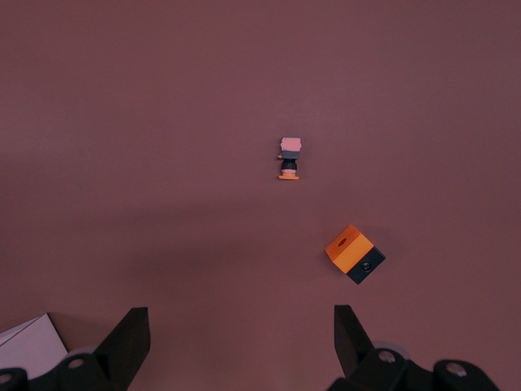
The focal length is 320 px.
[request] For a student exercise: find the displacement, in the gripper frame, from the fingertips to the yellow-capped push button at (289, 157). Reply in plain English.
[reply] Estimate: 0.064 m to the right, 0.083 m up and 0.423 m forward.
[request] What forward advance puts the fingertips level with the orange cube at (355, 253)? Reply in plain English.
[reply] Roughly 0.378 m.
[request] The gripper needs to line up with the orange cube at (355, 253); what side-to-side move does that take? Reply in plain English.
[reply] For the orange cube at (355, 253): 0.177 m to the right.
